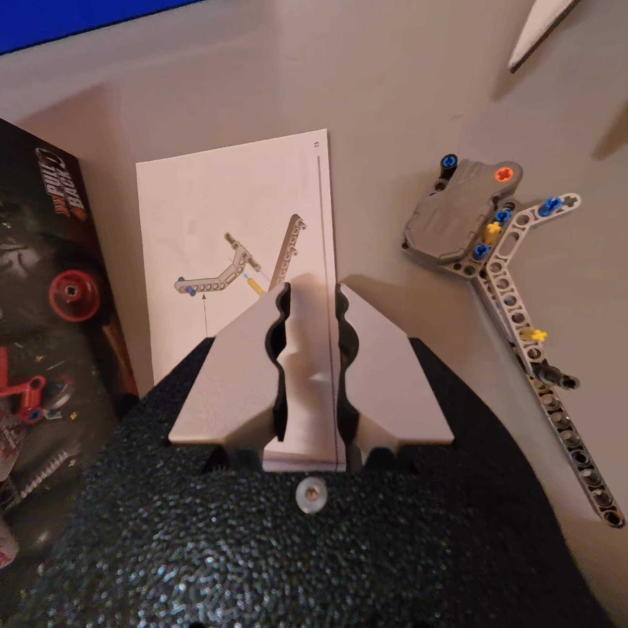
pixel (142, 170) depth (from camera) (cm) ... 17.4
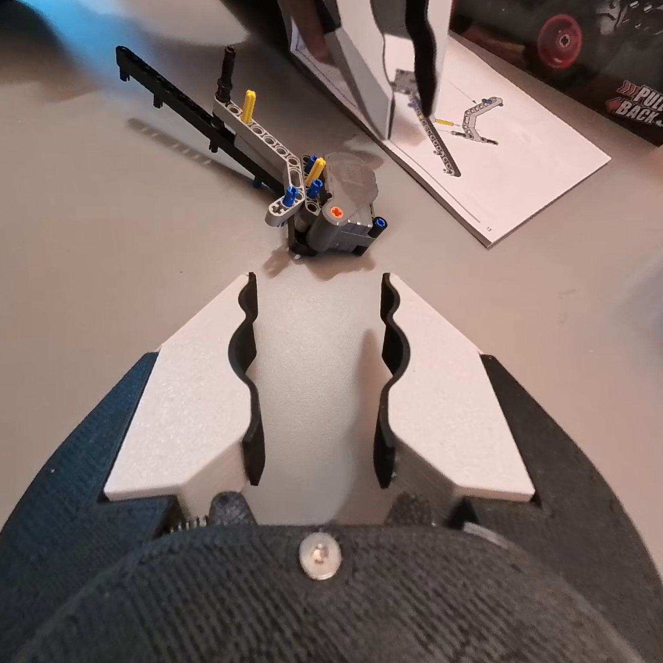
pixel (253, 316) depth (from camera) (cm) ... 12.6
